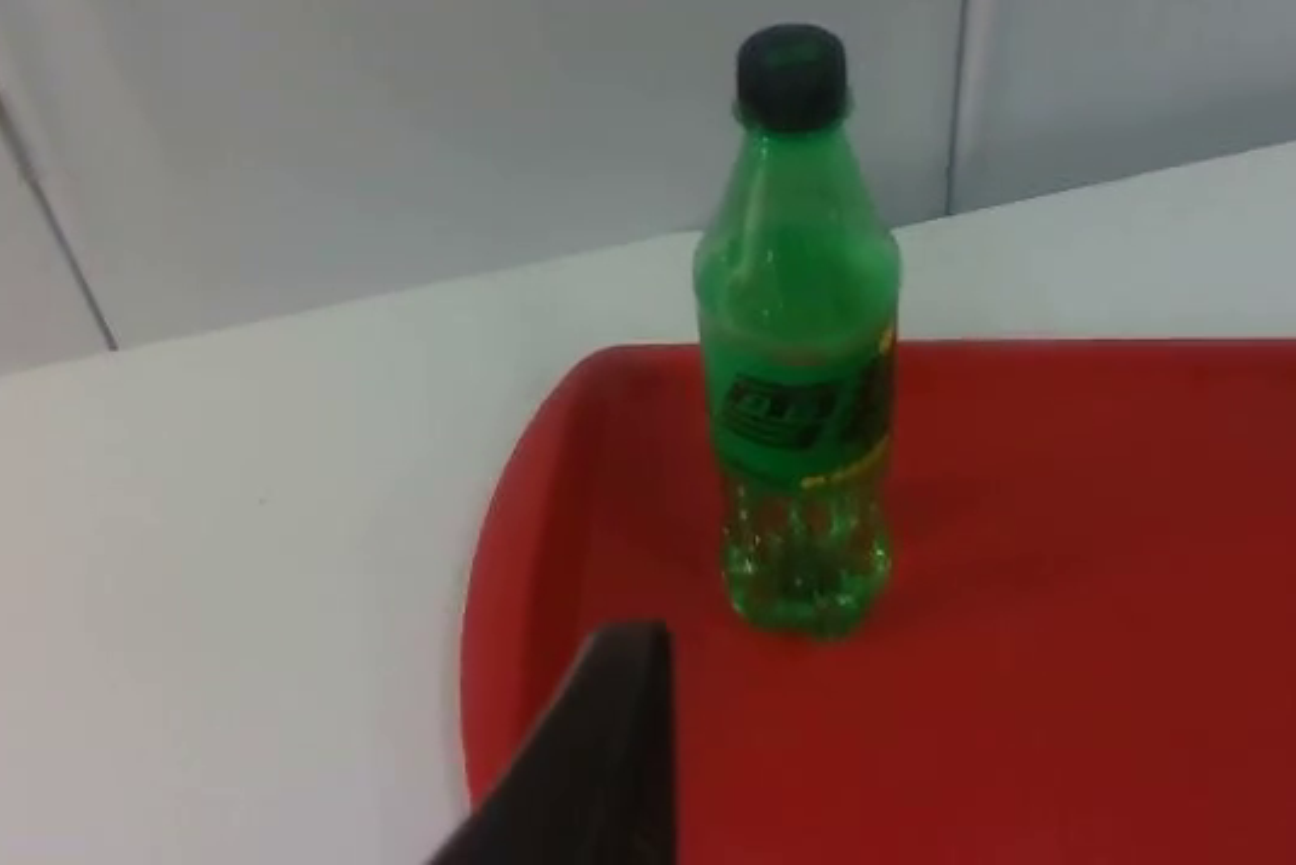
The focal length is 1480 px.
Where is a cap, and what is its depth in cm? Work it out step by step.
Position in the image: (793, 90)
Edges: (737, 78), (846, 78)
Size in the image = 846 - 737 = 109 px
True size ≈ 2.8 cm
Distance from the camera = focal length · true size / size in the image = 1480 · 2.8 / 109 = 38.0 cm
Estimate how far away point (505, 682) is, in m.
0.49
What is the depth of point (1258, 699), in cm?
50.5
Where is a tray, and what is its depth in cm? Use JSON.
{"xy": [1176, 623], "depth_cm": 52.7}
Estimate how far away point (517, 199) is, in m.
0.66
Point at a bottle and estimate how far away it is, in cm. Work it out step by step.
Position in the image: (793, 258)
Edges: (701, 330), (892, 330)
Size in the image = 892 - 701 = 191 px
True size ≈ 5.6 cm
Distance from the camera = focal length · true size / size in the image = 1480 · 5.6 / 191 = 43.4 cm
